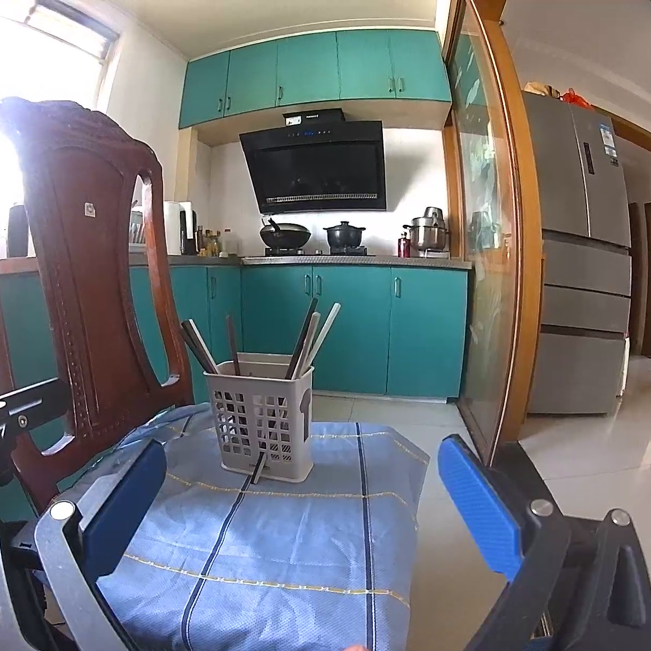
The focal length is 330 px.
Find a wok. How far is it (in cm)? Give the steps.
Pixel: (285, 235)
Opposite edges: (260, 230), (307, 241)
Apparent size = sqrt((307 - 260)**2 + (241 - 230)**2) = 48 px
Physical size ~ 29.7 cm
Distance from the camera = focal length * physical size / apparent size = 330 * 29.7 / 48 = 204.2 cm
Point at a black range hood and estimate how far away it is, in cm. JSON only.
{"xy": [317, 166], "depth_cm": 187.6}
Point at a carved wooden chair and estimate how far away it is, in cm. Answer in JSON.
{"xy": [90, 289], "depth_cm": 40.5}
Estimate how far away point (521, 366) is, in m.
1.141
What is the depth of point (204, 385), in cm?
153.6
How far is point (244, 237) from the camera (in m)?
2.299
